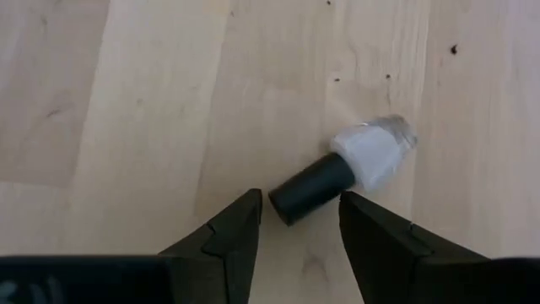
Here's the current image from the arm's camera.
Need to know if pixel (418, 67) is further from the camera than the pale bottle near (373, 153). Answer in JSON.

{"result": true}

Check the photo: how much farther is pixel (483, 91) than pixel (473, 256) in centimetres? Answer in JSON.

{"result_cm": 8.5}

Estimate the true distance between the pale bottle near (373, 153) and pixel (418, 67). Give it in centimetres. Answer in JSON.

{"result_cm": 6.1}

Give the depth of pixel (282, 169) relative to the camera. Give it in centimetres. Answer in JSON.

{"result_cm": 12.0}

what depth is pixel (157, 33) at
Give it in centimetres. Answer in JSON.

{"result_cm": 11.7}

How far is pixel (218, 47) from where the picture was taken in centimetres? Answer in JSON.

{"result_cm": 12.1}

